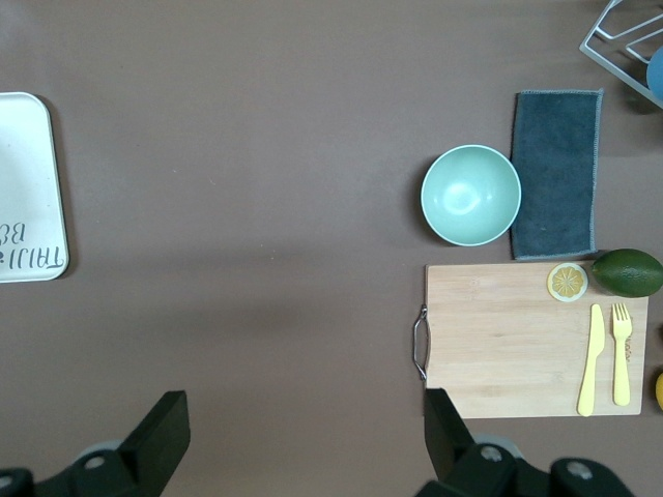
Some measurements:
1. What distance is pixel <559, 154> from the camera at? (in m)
About 0.572 m from the camera.
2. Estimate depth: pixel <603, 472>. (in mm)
It's about 94 mm away.
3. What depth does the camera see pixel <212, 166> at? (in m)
Somewhere near 0.575 m.
